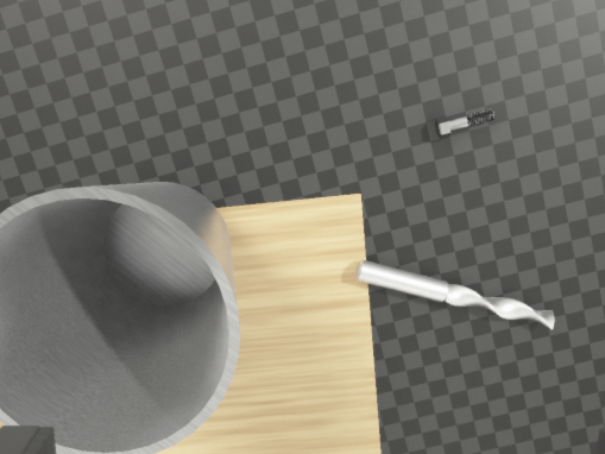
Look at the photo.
Judging by eye, the bolt @ column 461, row 123 is 249 millimeters from the camera.
The segment joining the point at column 184, row 323 and the bolt @ column 461, row 123 has a length of 137 millimeters.
Measured point to point, the cup @ column 100, row 316 and the point at column 361, row 214 are 115 millimeters apart.
Checking the point at column 258, row 360 against the cup @ column 100, row 316, the one with less depth is the cup @ column 100, row 316.
Taking depth into account, the point at column 90, row 311 and the point at column 258, row 360 are 79 millimeters apart.
